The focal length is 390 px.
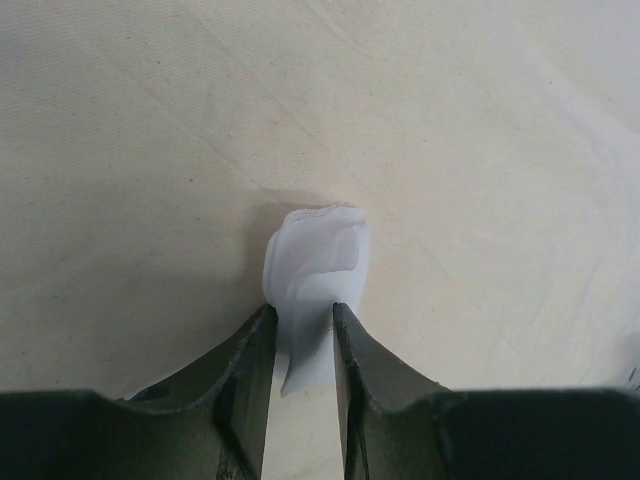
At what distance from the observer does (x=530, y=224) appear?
0.22m

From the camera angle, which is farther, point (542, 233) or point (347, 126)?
point (542, 233)

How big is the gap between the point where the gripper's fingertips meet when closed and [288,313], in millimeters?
8

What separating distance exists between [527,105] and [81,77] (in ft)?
0.61

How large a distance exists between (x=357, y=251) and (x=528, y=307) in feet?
0.54

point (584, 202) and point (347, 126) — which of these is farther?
point (584, 202)

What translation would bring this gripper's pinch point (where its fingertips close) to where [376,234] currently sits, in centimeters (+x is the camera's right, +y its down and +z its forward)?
(2.9, -2.8, 1.5)

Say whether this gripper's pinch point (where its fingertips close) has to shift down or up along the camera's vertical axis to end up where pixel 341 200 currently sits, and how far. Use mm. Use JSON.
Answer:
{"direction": "up", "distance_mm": 41}

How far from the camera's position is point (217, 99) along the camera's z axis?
0.369 ft

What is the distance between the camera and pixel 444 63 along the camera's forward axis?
5.99 inches

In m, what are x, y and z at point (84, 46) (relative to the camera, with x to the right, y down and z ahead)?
(-0.058, -0.047, 0.093)

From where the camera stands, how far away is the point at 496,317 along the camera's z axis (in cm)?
23.8

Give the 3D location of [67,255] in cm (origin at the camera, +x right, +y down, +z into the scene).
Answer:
(-7.0, 0.3, 10.5)

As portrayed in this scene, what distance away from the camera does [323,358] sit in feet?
0.53

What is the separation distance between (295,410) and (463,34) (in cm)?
17.1

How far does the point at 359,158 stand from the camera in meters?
0.15

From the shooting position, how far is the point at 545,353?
0.968 ft

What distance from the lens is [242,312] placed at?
0.14 metres

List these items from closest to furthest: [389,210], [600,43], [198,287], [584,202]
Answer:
[198,287], [389,210], [600,43], [584,202]

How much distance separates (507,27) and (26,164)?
0.18 meters

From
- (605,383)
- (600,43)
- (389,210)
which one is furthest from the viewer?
(605,383)

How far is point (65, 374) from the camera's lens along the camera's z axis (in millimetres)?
114

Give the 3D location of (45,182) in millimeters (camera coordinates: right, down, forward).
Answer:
(-71, -15, 97)

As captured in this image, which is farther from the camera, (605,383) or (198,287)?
(605,383)

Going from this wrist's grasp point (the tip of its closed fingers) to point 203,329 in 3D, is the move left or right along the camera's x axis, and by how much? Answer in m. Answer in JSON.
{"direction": "left", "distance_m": 0.034}

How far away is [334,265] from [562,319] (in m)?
0.23

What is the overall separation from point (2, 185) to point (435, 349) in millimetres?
197
